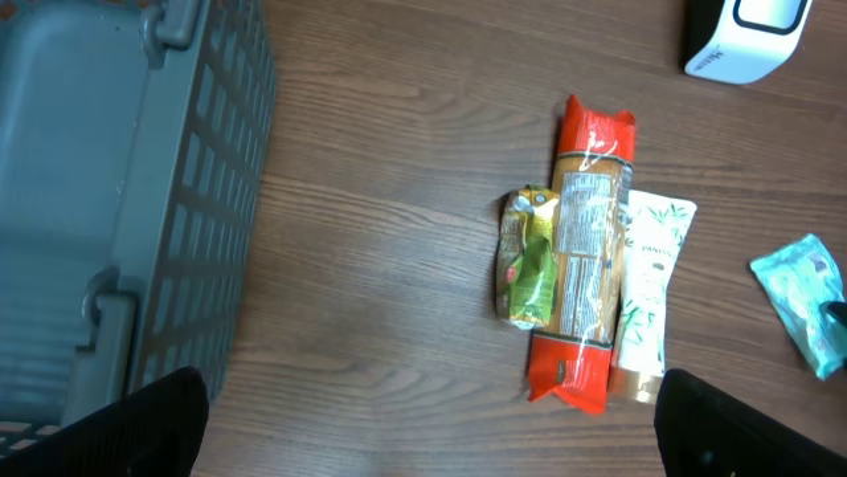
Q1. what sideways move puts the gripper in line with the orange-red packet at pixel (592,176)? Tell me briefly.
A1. I'd say 162 mm to the right.

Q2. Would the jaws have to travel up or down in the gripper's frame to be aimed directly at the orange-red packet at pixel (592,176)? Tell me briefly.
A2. It's down.

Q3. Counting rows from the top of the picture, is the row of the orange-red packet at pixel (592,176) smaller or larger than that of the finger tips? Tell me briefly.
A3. The row number is smaller for the orange-red packet at pixel (592,176).

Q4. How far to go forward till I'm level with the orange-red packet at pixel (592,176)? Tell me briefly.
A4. That'd be 332 mm.

